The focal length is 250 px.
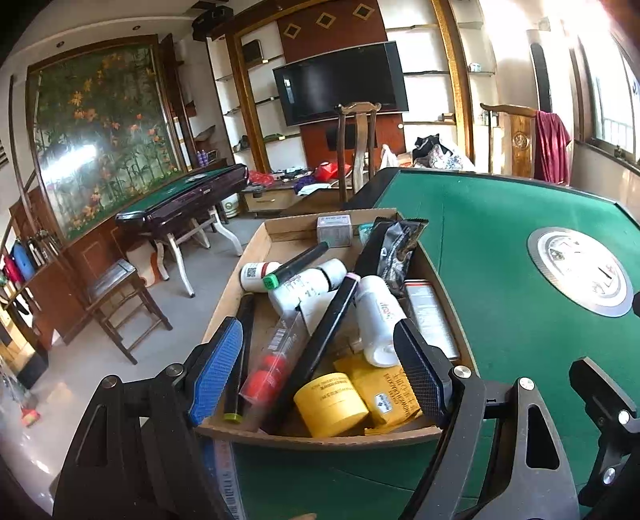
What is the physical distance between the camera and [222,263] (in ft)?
6.532

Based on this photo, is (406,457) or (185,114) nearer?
(406,457)

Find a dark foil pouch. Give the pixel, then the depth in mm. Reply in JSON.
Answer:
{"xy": [400, 244], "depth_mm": 250}

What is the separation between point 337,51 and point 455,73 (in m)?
1.048

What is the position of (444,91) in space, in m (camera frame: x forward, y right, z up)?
(1.554, 1.104, 1.475)

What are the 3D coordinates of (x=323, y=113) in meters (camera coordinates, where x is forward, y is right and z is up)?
(2.058, 0.061, 1.417)

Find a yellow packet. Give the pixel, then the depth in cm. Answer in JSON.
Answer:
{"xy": [390, 394], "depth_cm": 13.3}

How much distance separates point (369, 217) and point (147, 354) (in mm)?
1589

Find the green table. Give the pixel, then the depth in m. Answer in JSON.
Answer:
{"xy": [500, 224], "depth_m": 0.339}

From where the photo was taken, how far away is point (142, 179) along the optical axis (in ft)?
7.325

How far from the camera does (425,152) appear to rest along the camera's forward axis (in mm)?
1684

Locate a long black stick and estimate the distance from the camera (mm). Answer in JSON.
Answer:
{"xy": [320, 348], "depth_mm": 169}

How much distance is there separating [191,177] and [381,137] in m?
1.707

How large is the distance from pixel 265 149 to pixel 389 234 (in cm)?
281.7

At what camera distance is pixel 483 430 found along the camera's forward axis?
116 mm

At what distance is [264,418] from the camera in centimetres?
14.7

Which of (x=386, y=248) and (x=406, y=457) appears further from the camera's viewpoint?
(x=386, y=248)

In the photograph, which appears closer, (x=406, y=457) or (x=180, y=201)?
(x=406, y=457)

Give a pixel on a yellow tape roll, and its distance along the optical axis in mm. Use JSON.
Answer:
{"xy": [330, 404], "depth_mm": 125}

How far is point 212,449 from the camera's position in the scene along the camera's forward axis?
138 millimetres

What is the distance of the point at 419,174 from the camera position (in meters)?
0.630

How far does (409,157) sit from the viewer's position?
74.83 inches

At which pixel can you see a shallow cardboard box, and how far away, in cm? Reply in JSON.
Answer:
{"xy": [276, 236], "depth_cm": 37.2}
